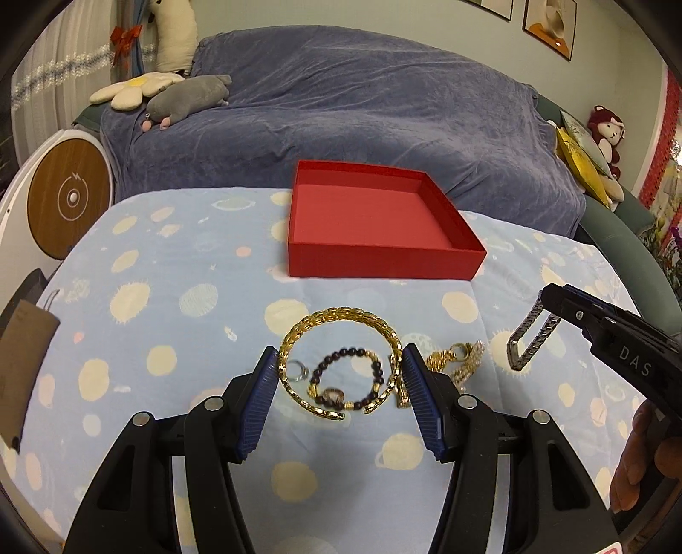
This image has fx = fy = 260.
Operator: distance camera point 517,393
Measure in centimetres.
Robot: 21.9
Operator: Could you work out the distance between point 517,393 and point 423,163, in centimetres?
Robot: 80.0
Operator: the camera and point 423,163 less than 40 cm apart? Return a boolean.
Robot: False
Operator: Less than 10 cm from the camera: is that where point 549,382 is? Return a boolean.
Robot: False
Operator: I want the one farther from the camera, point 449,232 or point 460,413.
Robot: point 449,232
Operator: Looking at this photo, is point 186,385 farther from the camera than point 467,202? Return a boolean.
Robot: False
